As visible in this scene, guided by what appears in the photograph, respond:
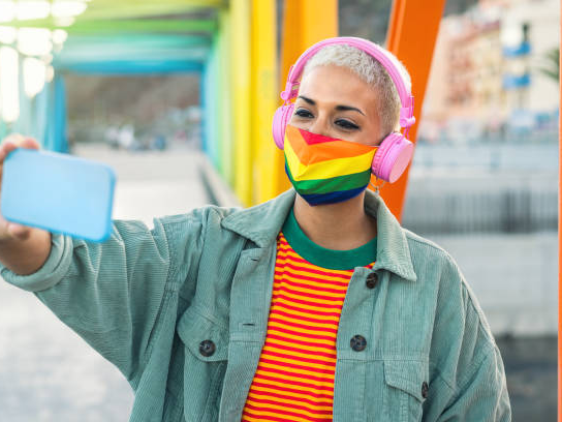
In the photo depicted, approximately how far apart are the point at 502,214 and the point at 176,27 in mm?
8429

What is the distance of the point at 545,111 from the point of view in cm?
5014

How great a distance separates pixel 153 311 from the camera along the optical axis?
1.84 meters

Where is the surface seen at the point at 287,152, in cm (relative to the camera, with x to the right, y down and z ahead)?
(2, -14, 192)

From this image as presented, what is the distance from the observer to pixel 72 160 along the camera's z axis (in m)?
1.35

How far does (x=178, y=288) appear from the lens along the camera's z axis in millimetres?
1869

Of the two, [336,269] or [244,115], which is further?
[244,115]

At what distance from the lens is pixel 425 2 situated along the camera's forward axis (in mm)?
2903

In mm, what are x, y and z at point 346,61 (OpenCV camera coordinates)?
(150, -340, 1816)

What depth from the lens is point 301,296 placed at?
1835 mm

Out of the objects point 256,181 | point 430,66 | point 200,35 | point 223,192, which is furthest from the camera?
point 200,35

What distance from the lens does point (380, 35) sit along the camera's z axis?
21.5m

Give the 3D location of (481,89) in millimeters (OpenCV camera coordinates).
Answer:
(18492, -11171, 73257)

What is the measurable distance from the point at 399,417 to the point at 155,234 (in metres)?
0.70

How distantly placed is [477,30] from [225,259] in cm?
7428

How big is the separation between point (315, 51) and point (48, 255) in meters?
0.78

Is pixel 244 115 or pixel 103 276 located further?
pixel 244 115

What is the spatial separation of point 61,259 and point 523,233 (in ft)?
49.9

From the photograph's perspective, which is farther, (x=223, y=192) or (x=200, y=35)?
(x=200, y=35)

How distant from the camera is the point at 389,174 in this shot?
1880mm

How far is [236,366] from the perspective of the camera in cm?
178

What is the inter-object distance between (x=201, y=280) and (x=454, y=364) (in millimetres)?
616

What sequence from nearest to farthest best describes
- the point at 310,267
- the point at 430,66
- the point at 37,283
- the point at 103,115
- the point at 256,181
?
the point at 37,283 < the point at 310,267 < the point at 430,66 < the point at 256,181 < the point at 103,115
